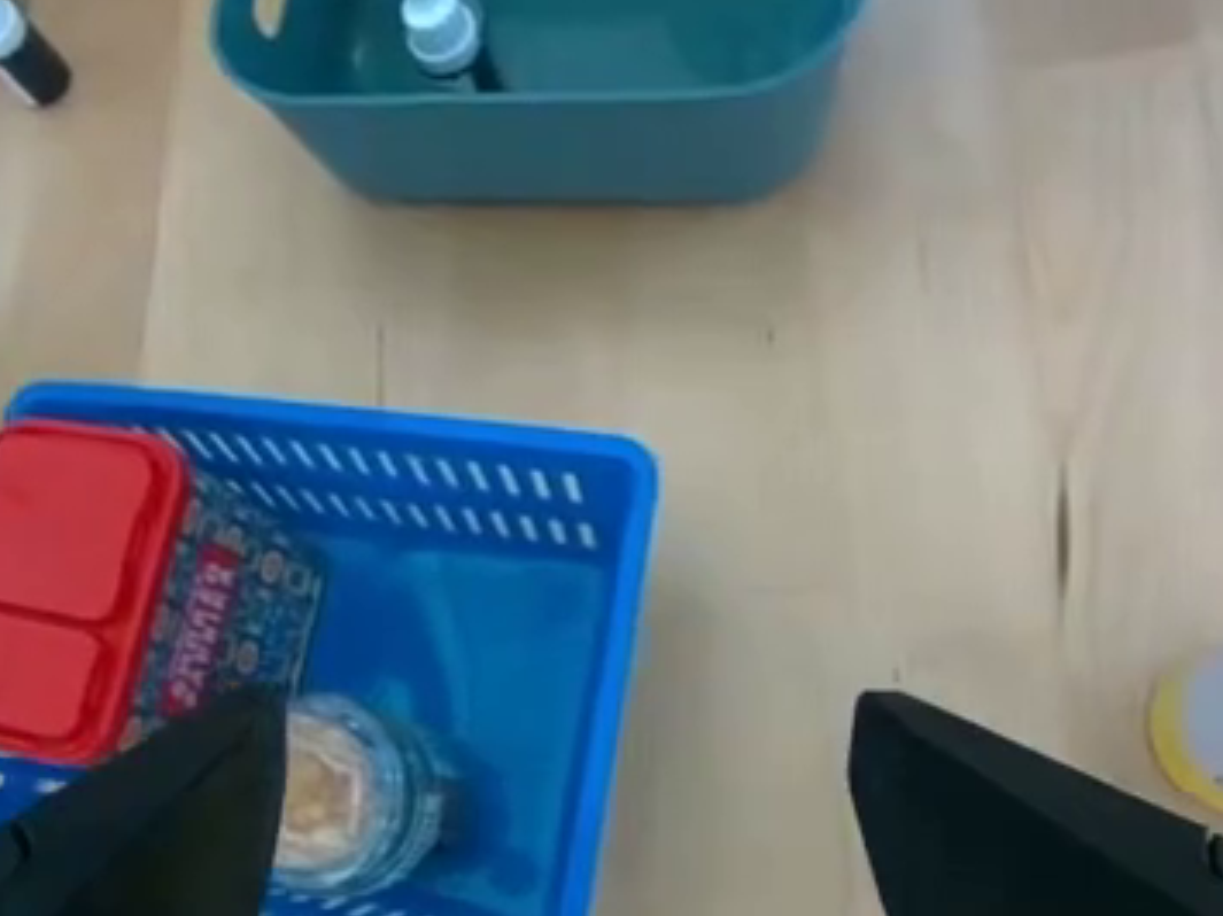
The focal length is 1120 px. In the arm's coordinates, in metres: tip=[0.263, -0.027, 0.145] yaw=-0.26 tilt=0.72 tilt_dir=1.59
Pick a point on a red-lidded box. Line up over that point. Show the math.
Red-lidded box: pixel (125, 600)
Going straight down, the gripper lands at: (672, 844)
Gap right in the image ≈ -0.093 m
Gap up in the image ≈ 0.039 m
Image right, in the arm's axes = (cos(yaw), sin(yaw)) = (cos(-0.26), sin(-0.26)) = (0.966, -0.257)
Image up, in the arm's axes = (-sin(yaw), cos(yaw)) = (0.257, 0.966)
Move = gap right × image right + gap up × image up = -0.093 × (0.966, -0.257) + 0.039 × (0.257, 0.966) = (-0.080, 0.062) m
Target = tip + move = (0.263, -0.027) + (-0.080, 0.062) = (0.183, 0.035) m
Length of the move = √((-0.080)² + 0.062²) = 0.101 m
Lined up already (within 0.02 m)? 0.101 ≥ 0.02, so no
